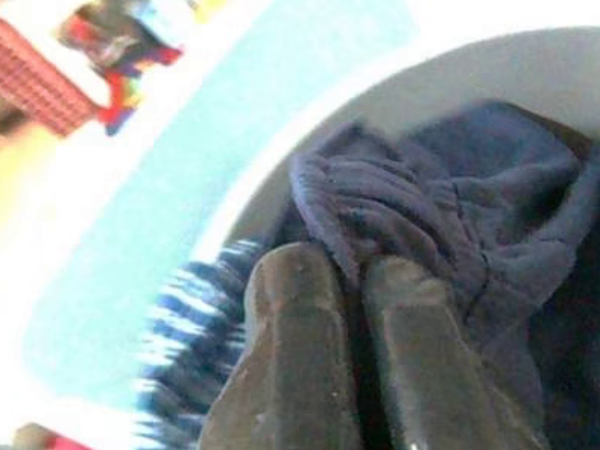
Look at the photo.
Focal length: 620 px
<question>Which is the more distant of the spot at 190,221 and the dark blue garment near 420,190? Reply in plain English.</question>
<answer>The farther one is the spot at 190,221.</answer>
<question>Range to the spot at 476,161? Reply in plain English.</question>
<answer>Roughly 32.7 centimeters.</answer>
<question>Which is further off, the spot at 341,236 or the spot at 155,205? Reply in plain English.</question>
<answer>Looks like the spot at 155,205.</answer>
